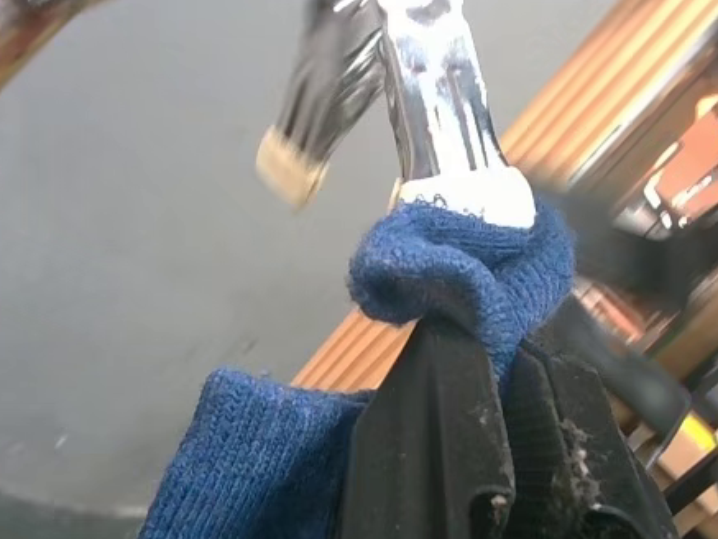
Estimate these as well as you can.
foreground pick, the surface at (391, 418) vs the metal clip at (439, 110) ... surface at (391, 418)
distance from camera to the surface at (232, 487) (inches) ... 3.1
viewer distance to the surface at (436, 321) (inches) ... 3.4
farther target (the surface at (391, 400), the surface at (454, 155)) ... surface at (454, 155)
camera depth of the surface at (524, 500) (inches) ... 2.6
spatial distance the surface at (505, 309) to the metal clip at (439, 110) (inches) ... 1.8
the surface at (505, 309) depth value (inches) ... 3.2
